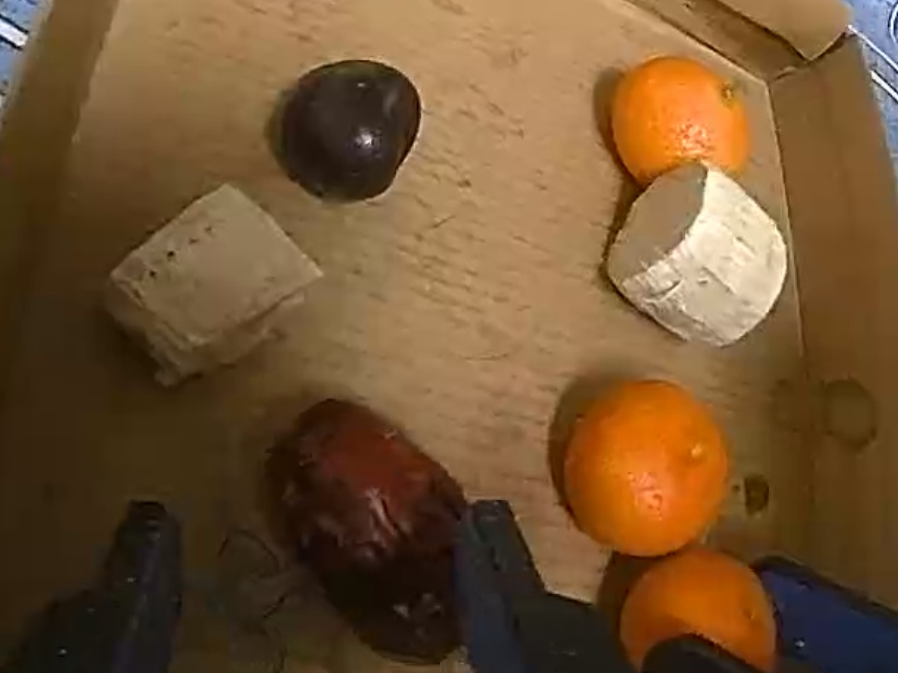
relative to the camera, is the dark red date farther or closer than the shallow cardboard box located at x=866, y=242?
closer
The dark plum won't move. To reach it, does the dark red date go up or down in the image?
up
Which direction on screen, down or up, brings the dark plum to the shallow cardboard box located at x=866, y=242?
down
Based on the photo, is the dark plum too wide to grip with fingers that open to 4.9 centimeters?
no
